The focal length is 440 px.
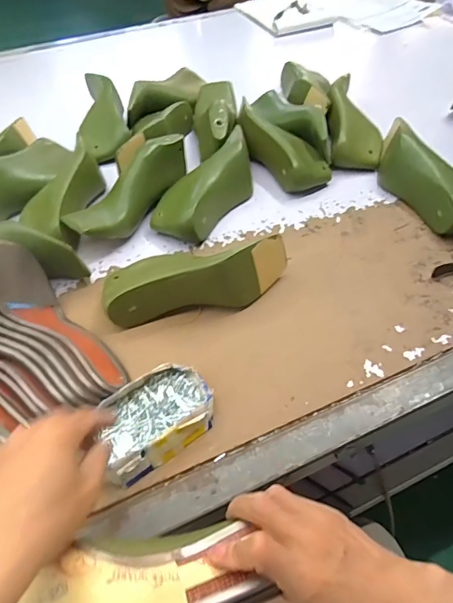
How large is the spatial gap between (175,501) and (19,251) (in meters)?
0.332

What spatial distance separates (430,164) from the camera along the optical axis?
2.070 ft

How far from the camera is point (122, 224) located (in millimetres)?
595

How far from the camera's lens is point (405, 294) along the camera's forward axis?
0.546 m

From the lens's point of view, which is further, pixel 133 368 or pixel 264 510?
pixel 133 368

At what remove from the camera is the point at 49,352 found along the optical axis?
0.455 metres

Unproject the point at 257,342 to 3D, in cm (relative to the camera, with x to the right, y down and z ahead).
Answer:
(3.5, 4.7, 50.3)

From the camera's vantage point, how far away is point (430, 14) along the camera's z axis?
4.031 ft

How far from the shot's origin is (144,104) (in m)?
0.774

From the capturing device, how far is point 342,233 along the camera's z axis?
62.5 cm

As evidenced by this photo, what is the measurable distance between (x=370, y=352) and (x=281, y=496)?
0.217m

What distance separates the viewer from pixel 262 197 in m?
0.691

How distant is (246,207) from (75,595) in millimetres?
533

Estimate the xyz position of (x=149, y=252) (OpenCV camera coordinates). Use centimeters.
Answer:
(-10.8, -6.8, 61.4)

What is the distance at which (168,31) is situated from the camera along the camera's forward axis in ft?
3.939

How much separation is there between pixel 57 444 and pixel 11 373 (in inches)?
7.32

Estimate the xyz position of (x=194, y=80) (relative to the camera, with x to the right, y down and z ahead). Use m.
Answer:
(-0.062, -0.430, 0.855)

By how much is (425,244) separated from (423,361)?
0.653ft

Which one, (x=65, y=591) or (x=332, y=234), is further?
(x=332, y=234)

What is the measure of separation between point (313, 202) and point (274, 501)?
0.479m

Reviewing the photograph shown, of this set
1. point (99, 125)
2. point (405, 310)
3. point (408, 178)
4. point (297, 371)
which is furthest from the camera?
point (99, 125)

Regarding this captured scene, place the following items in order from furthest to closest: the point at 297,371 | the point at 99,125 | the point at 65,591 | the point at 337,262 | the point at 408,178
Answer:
the point at 99,125
the point at 408,178
the point at 337,262
the point at 297,371
the point at 65,591

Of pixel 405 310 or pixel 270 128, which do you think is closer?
pixel 405 310
